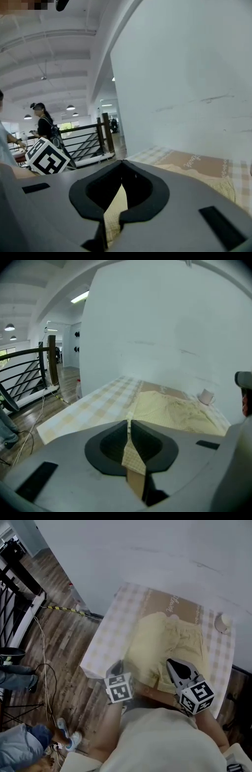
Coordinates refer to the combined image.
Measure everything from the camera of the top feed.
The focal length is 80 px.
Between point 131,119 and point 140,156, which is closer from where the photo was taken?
point 140,156

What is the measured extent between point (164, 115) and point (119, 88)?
75.4 centimetres

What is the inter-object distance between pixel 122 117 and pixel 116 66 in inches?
28.10

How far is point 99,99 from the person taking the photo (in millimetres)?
4115

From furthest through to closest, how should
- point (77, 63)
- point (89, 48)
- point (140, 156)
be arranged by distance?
point (77, 63) → point (89, 48) → point (140, 156)

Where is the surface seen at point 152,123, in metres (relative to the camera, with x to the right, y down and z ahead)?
(0.217, -0.016, 0.654)

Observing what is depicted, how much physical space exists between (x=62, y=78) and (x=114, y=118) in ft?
11.606

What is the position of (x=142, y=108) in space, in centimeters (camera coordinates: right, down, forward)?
(14.8, -15.6, 72.4)

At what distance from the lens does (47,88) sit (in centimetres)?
311.7

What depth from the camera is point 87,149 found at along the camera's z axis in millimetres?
2865

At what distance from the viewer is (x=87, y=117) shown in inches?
184.67

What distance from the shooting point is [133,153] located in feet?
3.394

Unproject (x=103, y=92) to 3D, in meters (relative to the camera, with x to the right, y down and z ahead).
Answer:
(-1.216, -1.817, 4.175)

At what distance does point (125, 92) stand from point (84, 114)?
4614 millimetres

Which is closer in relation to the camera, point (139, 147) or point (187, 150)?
point (187, 150)

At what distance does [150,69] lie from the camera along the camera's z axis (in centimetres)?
53.7

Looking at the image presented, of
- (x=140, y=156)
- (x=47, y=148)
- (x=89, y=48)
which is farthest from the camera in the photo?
(x=89, y=48)

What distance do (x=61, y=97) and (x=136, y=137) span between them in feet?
18.814

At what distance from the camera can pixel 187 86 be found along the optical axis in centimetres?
35.4

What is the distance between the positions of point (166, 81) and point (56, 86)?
5232 millimetres

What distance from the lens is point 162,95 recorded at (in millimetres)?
514

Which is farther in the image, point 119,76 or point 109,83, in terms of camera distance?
point 109,83

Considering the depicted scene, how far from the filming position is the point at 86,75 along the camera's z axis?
3.319m
